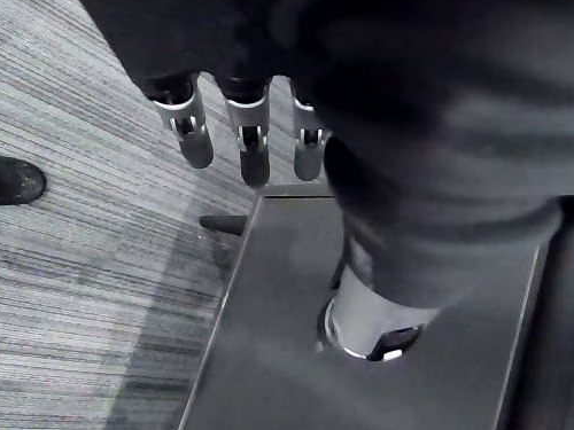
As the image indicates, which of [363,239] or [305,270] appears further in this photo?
[305,270]

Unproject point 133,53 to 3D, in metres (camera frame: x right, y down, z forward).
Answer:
(-0.036, -0.038, 0.085)

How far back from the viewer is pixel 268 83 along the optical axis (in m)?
0.139

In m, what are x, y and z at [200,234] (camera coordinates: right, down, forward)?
(-0.172, 0.039, 0.698)

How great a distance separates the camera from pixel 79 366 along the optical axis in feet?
1.972

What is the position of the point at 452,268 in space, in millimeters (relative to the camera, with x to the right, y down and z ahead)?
(38, 12, 78)

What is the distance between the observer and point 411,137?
0.062 metres

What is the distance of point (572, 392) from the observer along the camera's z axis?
174mm

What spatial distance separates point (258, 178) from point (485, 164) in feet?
0.427

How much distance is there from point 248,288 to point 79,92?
42.0 cm

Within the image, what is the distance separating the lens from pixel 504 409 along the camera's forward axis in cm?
19.4

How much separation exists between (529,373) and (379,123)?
0.205 meters

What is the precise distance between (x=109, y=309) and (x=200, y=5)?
2.155 ft

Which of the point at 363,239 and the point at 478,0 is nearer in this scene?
the point at 478,0

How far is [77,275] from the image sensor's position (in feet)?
1.922

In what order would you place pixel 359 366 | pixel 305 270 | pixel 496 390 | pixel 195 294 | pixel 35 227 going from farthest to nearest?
pixel 195 294 → pixel 35 227 → pixel 305 270 → pixel 359 366 → pixel 496 390

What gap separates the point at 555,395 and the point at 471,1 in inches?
8.61

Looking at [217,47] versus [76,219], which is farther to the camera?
[76,219]

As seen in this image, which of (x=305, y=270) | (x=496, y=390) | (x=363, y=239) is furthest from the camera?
(x=305, y=270)

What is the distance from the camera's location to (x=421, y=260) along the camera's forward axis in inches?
3.23

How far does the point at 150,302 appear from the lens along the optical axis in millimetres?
658

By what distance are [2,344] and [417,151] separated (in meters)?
0.691

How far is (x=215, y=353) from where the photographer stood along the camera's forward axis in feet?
1.478
